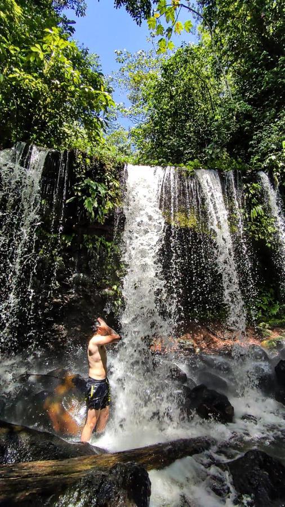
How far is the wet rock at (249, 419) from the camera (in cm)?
511.3
